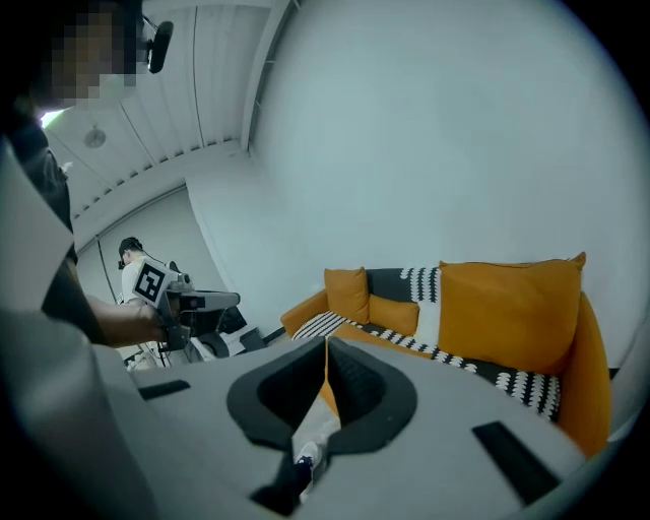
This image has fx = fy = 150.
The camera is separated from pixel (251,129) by 1678 millimetres.
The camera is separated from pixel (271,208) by 2078 millimetres.
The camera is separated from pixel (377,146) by 646 millimetres.
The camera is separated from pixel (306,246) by 1727 millimetres.
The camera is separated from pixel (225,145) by 1773 millimetres.
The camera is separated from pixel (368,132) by 641 millimetres.
